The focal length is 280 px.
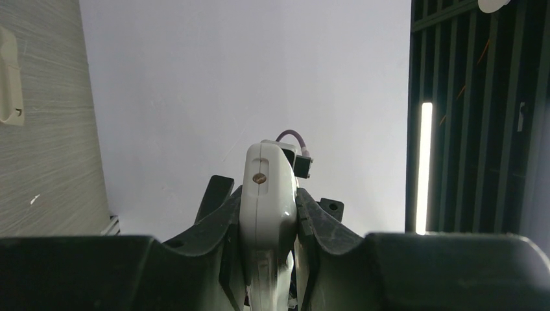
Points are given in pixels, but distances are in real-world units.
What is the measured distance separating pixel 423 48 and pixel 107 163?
2869 mm

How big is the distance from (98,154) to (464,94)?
2476 millimetres

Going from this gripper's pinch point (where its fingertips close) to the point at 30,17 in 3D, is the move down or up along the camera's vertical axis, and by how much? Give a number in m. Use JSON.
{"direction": "up", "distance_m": 0.248}

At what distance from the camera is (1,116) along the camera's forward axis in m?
0.358

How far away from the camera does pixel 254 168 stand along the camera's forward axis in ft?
0.353

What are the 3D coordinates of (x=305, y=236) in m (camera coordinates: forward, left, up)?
(0.082, -0.009, -0.024)

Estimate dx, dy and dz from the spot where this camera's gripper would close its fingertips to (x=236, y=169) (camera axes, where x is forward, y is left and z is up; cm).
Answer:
(66.6, 10.9, -2.0)

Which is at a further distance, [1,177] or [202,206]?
[1,177]

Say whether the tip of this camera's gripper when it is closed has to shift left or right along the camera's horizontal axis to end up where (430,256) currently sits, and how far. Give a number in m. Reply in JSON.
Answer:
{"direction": "right", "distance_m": 0.022}

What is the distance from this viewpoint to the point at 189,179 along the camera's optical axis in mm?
787

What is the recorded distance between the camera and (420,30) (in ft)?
8.695

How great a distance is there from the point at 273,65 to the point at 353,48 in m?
0.250

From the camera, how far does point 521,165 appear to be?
1.844 metres

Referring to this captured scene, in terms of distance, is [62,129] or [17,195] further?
[62,129]

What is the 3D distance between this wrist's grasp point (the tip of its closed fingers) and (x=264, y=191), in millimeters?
50

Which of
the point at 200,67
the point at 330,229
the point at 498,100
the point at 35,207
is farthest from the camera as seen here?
the point at 498,100

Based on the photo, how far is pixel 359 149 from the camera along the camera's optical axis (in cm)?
89.2

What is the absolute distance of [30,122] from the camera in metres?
0.436

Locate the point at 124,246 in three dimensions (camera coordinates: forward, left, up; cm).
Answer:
(3.4, 1.8, -1.1)

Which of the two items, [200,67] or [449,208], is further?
[449,208]

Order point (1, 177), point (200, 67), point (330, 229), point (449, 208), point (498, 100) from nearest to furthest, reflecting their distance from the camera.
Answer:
1. point (330, 229)
2. point (1, 177)
3. point (200, 67)
4. point (498, 100)
5. point (449, 208)

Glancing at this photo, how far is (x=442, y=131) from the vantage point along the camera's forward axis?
2.480 meters

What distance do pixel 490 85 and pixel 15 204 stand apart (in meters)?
2.482

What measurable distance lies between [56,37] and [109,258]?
0.686 metres

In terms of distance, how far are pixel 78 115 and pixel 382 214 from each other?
0.911 m

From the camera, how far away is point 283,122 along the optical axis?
0.825m

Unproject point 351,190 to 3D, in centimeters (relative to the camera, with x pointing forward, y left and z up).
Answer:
(90.9, -24.7, -11.0)
